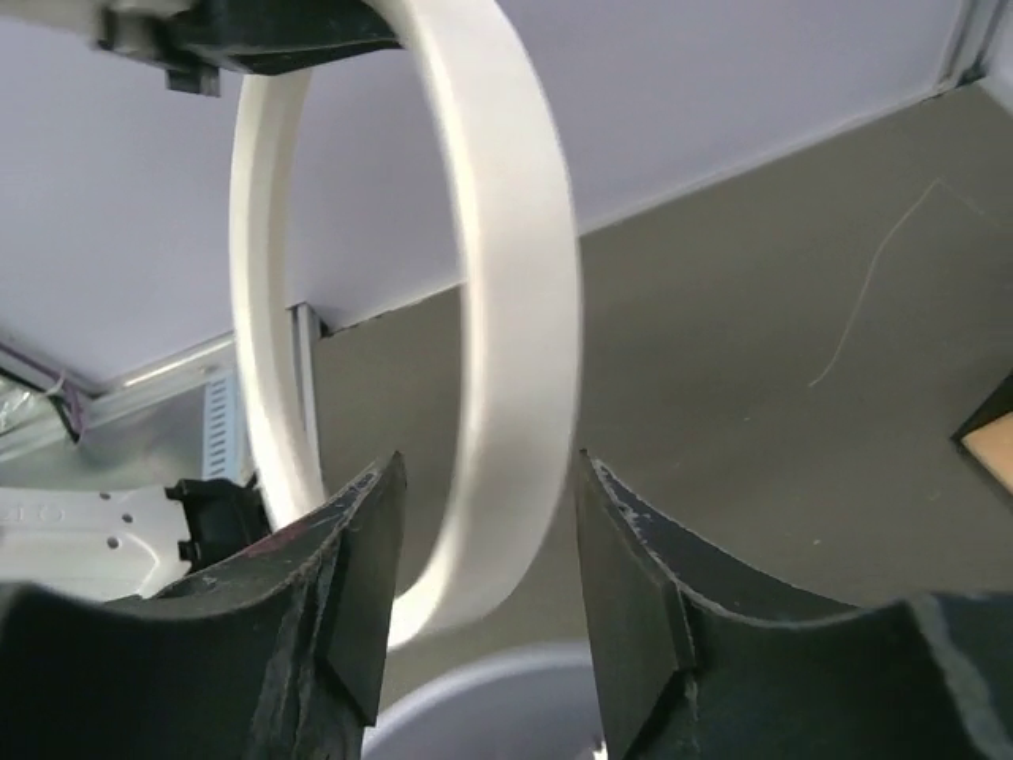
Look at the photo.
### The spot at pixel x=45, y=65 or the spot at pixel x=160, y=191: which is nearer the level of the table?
The spot at pixel x=160, y=191.

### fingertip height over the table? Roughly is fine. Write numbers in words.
Thirty-five centimetres.

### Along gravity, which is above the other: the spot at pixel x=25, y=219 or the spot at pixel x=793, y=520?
The spot at pixel x=25, y=219.

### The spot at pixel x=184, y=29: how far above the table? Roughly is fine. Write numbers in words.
Forty-one centimetres.

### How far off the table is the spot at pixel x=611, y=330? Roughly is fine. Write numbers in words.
Zero centimetres.

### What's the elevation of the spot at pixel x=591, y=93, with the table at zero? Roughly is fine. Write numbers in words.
Twelve centimetres.

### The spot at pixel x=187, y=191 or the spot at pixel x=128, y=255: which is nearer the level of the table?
The spot at pixel x=128, y=255.

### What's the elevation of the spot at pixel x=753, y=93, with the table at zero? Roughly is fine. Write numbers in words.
Five centimetres.

